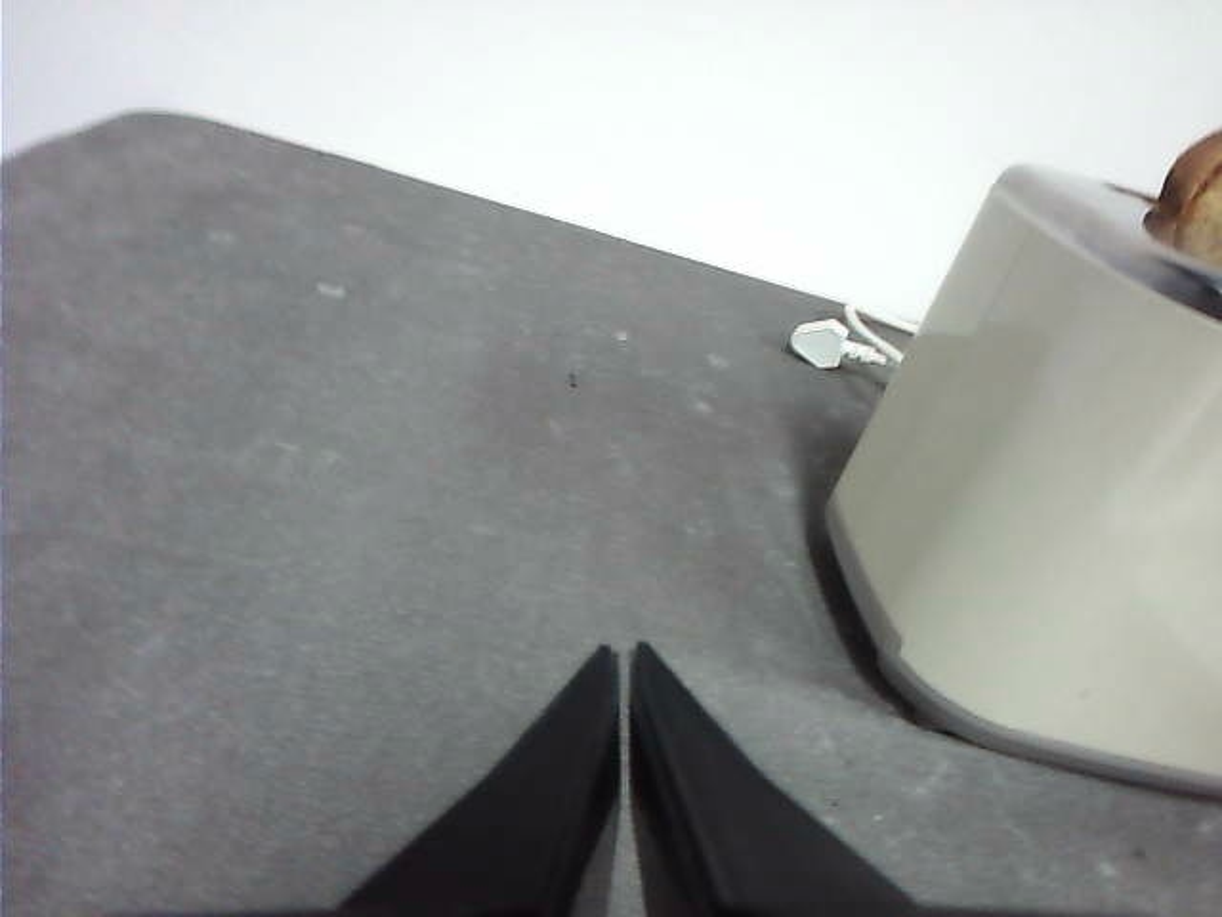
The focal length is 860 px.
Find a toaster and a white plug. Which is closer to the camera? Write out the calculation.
Toaster: pixel (1039, 480), depth ~ 27.4 cm
White plug: pixel (820, 342), depth ~ 61.5 cm
Compare the depths: 27.4 < 61.5
Answer: toaster
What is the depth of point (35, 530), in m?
0.284
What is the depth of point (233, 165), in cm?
61.1
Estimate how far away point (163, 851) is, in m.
0.212
